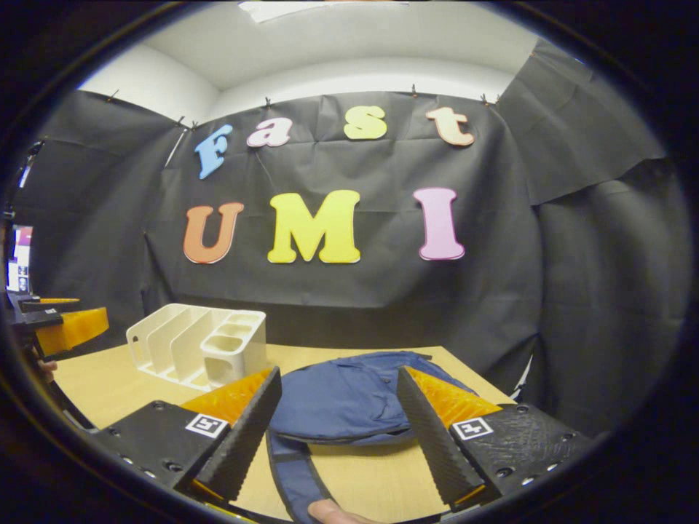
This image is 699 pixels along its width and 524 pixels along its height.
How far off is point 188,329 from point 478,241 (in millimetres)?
930

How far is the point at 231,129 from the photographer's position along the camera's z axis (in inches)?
35.04

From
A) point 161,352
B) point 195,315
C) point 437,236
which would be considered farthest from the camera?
point 437,236

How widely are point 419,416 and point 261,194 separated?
96.9 cm

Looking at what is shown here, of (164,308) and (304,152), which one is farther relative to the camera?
(304,152)

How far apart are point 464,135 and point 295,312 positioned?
3.478ft

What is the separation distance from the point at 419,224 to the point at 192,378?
0.873 meters

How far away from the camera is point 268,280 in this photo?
849mm

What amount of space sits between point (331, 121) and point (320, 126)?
0.057 m

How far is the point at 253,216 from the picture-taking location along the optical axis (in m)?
0.880

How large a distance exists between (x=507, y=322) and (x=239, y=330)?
0.879 m

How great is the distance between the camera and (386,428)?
251 mm

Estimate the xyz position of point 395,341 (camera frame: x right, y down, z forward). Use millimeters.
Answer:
(169, 319, 801)

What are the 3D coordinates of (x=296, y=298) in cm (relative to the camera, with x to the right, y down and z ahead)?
(-18.6, 14.5, 82.4)

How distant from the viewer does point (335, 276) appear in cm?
83.4

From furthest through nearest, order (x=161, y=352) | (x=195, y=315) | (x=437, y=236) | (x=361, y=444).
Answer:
1. (x=437, y=236)
2. (x=195, y=315)
3. (x=161, y=352)
4. (x=361, y=444)

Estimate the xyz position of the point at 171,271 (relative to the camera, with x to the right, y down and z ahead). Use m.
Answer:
(-0.779, 0.027, 0.835)

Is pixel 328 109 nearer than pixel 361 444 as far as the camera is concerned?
No

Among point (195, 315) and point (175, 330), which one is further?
point (195, 315)

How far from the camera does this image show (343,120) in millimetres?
895

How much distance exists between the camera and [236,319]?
581 millimetres

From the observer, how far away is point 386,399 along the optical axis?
322mm

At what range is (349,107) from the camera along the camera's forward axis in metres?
0.896
